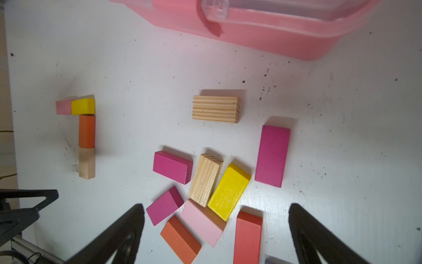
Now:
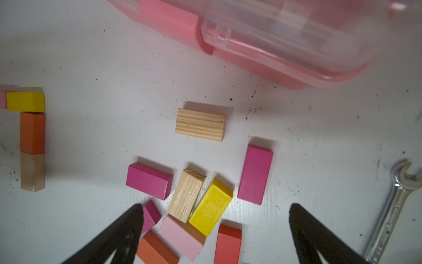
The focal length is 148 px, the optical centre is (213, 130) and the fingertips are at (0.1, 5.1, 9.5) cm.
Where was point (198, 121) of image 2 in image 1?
[212, 105]
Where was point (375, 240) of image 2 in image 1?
out of view
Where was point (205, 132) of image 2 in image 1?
[219, 115]
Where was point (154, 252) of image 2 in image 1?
[178, 237]
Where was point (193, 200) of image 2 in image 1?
[211, 184]
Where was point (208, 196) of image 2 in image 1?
[225, 179]
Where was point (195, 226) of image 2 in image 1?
[214, 210]
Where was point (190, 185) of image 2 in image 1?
[207, 169]
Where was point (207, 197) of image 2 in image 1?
[224, 180]
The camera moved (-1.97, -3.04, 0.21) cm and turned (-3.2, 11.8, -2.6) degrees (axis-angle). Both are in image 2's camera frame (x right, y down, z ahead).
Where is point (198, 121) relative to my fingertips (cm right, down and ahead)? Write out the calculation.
In image 1: (212, 105)
Lens distortion: small
With the camera's turn undone = (212, 105) rotated by (3.2, -11.8, 2.6) degrees = (182, 95)
Disparity in y = 95 - 121 = -26 px
Pixels from centre = 95 - 130 = -35 px
Depth = (focal length · move down - pixels from centre · move ahead) / disparity = (148 · (-3.04) - (-35) · 0.21) / (-26) = (-449.92 - (-7.35)) / (-26) = -442.57 / (-26) = 17.0 cm
Right of the camera = (x - centre x) · depth / focal length = (198 - 213) · 17.0 / 148 = -1.7 cm
Down from the camera = (y - centre y) · depth / focal length = (121 - 130) · 17.0 / 148 = -1.0 cm
From the fingertips = (right, down, depth) - fingertips = (-1.7, -1.0, 17.0) - (0.1, 5.1, 9.5) = (-1.8, -6.1, 7.5) cm
Between the fingers? no
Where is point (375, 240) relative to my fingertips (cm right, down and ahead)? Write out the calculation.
In image 1: out of view, so can't triangulate
Estimated depth ≈ 15.8 cm
Right of the camera ≈ 17.4 cm
Down from the camera ≈ 11.1 cm
From the fingertips = (right, down, depth) - fingertips = (17.4, 11.1, 15.8) - (0.1, 5.1, 9.5) = (17.3, 6.0, 6.3) cm
Between the fingers? no
